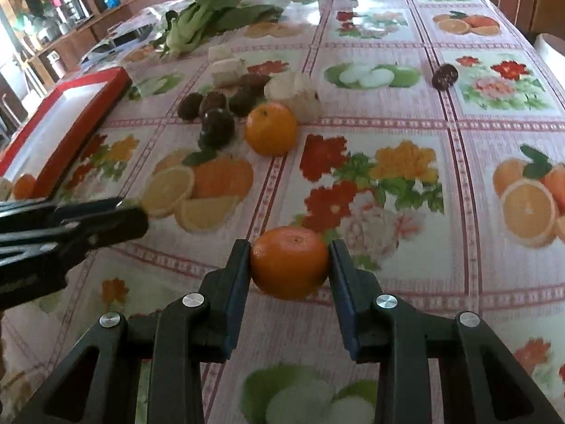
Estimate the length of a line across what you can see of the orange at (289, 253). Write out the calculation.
Real size ≈ 3.0 cm
Edges: (289, 225), (289, 299)
Apparent size = 299 - 225 = 74 px
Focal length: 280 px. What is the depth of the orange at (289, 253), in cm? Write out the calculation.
Depth = focal length × real size / apparent size = 280 × 3.0 / 74 = 11.4 cm
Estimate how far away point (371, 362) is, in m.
0.066
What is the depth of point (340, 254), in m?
0.105
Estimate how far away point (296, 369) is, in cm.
10.9
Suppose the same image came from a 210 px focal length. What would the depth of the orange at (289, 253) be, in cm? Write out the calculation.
Depth = focal length × real size / apparent size = 210 × 3.0 / 74 = 8.5 cm
